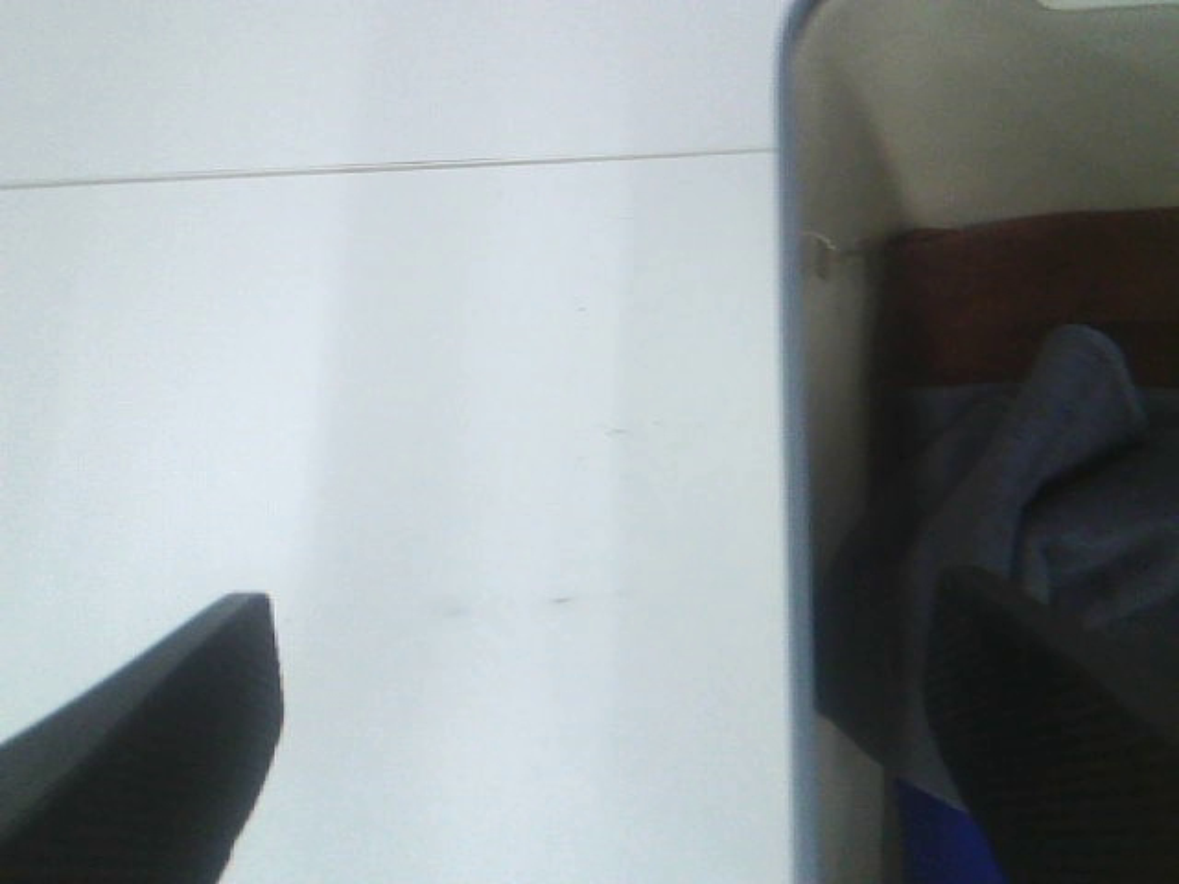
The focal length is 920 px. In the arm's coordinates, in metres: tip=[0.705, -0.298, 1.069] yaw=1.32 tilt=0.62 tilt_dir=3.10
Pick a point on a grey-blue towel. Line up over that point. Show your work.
Grey-blue towel: pixel (1039, 488)
Spot straight below the gripper: (674, 639)
Offset right in the image ≈ 0.154 m
Offset up in the image ≈ 0.061 m
Image right, in the arm's axes = (cos(yaw), sin(yaw)) = (cos(1.32), sin(1.32)) = (0.248, 0.969)
Image up, in the arm's axes = (-sin(yaw), cos(yaw)) = (-0.969, 0.248)
Move = offset right × image right + offset up × image up = 0.154 × (0.248, 0.969) + 0.061 × (-0.969, 0.248) = (-0.021, 0.164) m
New position = tip + move = (0.705, -0.298) + (-0.021, 0.164) = (0.684, -0.134) m
Length of the move = √((-0.021)² + 0.164²) = 0.165 m
Lined up before the move (within 0.02 m)? 0.165 ≥ 0.02, so no
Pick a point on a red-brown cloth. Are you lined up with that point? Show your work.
Red-brown cloth: pixel (1032, 295)
Spot straight below the gripper: (674, 639)
Offset right in the image ≈ 0.165 m
Offset up in the image ≈ 0.152 m
Image right, in the arm's axes = (cos(yaw), sin(yaw)) = (cos(1.32), sin(1.32)) = (0.248, 0.969)
Image up, in the arm's axes = (-sin(yaw), cos(yaw)) = (-0.969, 0.248)
Move = offset right × image right + offset up × image up = 0.165 × (0.248, 0.969) + 0.152 × (-0.969, 0.248) = (-0.106, 0.198) m
New position = tip + move = (0.705, -0.298) + (-0.106, 0.198) = (0.599, -0.100) m
Length of the move = √((-0.106)² + 0.198²) = 0.225 m
Lined up (within 0.02 m)? 0.225 ≥ 0.02, so no
